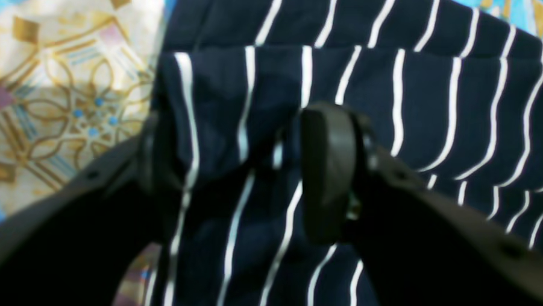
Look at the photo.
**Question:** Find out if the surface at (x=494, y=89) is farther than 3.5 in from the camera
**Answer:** Yes

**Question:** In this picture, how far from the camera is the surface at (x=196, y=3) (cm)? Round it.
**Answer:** The camera is 12 cm from the surface at (x=196, y=3).

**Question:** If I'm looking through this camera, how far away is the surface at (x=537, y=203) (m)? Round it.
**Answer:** About 0.20 m from the camera.

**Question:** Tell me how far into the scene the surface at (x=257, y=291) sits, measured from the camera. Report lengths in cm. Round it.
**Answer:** It's 14 cm away.

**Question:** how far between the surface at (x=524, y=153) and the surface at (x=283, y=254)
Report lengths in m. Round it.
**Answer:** Best guess: 0.14 m.

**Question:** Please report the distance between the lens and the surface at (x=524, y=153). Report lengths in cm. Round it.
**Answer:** Close to 18 cm.

